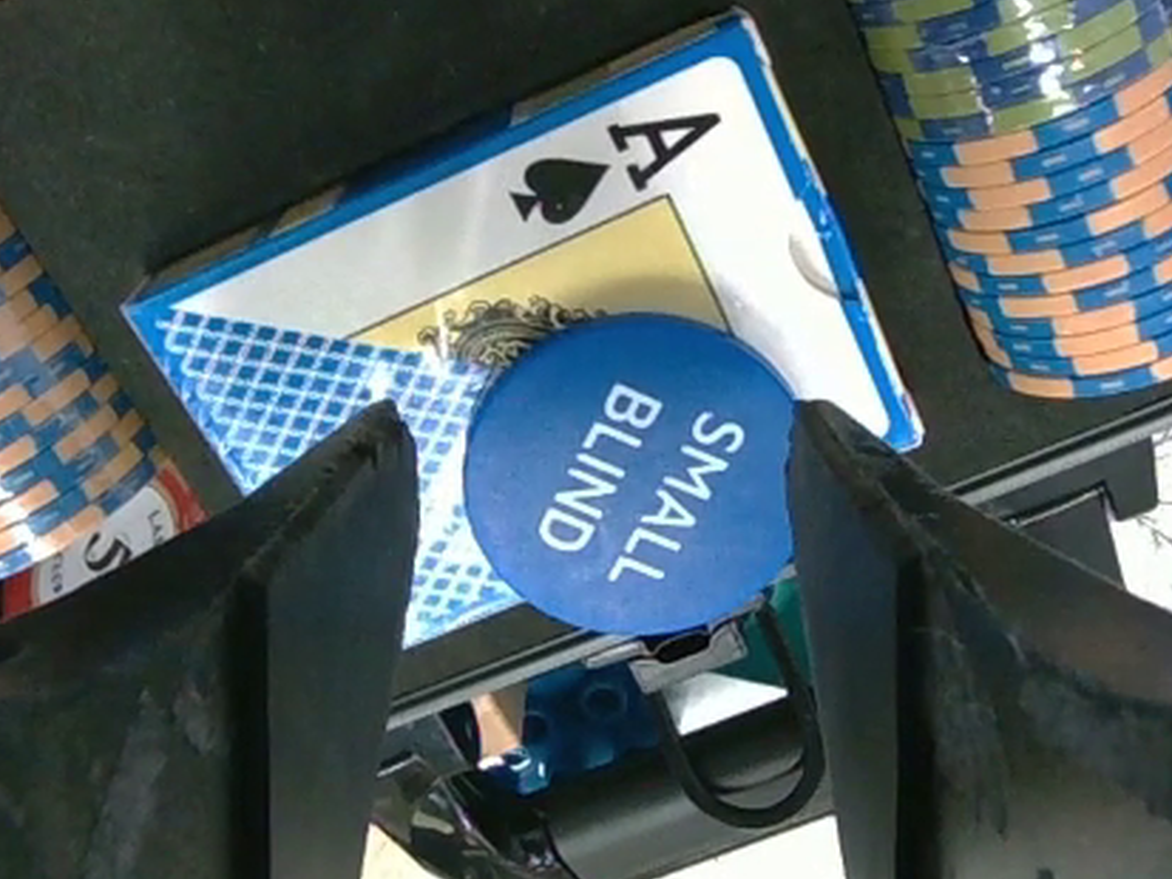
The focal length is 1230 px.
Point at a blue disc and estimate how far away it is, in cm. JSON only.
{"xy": [625, 457], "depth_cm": 16.3}
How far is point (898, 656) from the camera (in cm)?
9.2
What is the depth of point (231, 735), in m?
0.08
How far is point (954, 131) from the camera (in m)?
0.15
